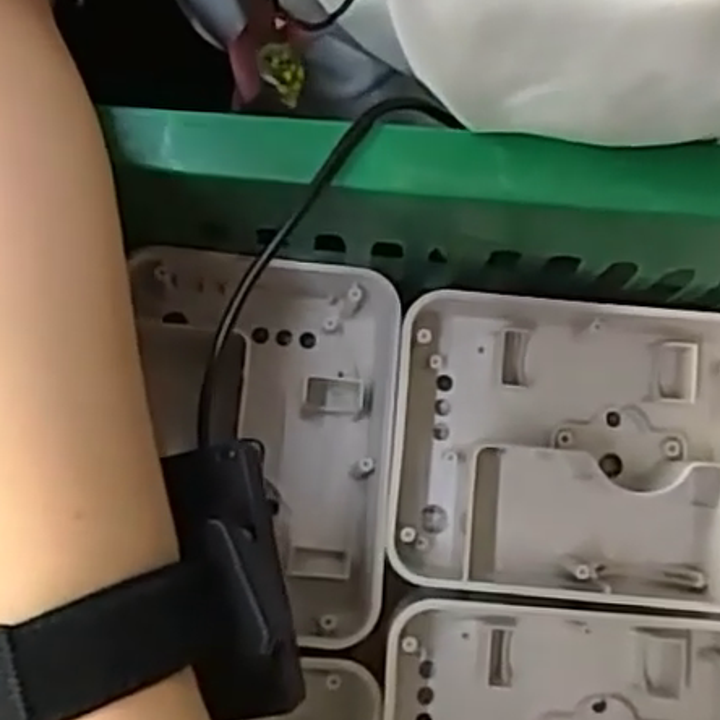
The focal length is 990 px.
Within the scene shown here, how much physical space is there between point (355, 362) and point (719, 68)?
19.3 cm

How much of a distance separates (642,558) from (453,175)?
16.7cm

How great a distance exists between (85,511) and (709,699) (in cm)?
25.5

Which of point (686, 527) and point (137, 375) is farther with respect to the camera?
point (686, 527)

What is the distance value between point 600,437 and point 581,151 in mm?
129

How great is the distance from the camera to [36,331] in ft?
0.697

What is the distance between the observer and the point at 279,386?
14.49 inches

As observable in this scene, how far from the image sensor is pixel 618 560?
14.14 inches

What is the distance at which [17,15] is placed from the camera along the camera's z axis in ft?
0.782

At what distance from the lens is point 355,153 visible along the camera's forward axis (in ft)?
0.897

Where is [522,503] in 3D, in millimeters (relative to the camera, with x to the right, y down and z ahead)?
(60, 52, 364)

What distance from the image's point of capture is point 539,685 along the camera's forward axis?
36.0 cm

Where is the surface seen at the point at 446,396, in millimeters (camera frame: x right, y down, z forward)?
(32, 13, 368)

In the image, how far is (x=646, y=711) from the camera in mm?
364

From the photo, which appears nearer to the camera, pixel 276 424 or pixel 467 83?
pixel 467 83

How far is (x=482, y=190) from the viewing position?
0.276 meters

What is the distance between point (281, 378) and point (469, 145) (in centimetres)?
13.0

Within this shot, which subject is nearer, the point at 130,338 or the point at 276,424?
the point at 130,338

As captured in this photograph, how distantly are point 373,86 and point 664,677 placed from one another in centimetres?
26.9

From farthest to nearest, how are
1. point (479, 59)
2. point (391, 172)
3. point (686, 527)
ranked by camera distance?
point (686, 527) > point (391, 172) > point (479, 59)

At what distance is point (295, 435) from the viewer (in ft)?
1.197

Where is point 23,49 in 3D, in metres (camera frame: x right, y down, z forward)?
(-0.081, -0.075, 0.237)

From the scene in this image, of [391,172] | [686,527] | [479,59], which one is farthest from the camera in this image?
[686,527]
